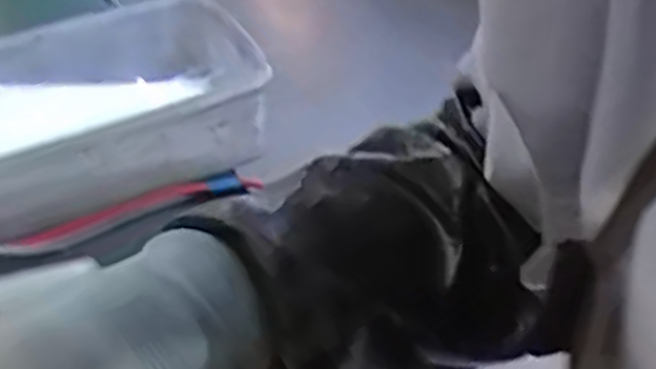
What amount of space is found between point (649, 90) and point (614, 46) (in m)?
0.014

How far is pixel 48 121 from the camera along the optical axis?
0.580 m

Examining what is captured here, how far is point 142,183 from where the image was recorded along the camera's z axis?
0.505 m

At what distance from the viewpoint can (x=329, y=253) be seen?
0.871 ft

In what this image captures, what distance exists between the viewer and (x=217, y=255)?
24.8 centimetres

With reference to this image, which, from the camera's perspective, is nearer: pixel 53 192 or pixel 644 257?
pixel 644 257

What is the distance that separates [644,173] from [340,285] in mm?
104

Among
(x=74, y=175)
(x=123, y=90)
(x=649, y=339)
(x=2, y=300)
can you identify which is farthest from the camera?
(x=123, y=90)

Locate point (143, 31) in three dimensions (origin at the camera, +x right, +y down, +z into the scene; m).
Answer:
(-0.138, -0.114, 0.608)

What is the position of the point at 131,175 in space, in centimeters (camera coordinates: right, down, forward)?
(-12.0, -0.6, 49.7)

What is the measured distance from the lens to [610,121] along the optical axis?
20.9cm

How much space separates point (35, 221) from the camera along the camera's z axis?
488mm

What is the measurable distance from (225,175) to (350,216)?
0.258m

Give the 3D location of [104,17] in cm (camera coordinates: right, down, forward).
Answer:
(-16.0, -11.9, 58.2)

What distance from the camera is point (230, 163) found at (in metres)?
0.540

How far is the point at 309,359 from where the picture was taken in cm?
26.1

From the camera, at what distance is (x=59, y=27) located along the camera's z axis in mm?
562

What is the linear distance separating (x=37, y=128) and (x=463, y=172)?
0.369 meters

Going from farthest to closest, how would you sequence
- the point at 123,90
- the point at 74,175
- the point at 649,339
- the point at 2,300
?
the point at 123,90 → the point at 74,175 → the point at 2,300 → the point at 649,339

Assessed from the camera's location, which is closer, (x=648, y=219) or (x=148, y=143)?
(x=648, y=219)

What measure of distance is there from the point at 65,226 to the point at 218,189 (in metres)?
0.097

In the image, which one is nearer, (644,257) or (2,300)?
(644,257)

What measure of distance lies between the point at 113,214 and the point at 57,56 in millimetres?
156
